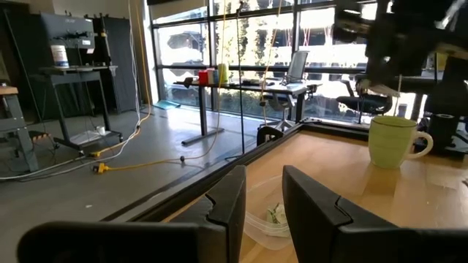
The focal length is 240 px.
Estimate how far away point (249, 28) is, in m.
3.51
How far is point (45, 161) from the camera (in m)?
2.44
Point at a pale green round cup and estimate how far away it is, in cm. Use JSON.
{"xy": [393, 134], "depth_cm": 49.5}
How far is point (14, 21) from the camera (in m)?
3.12
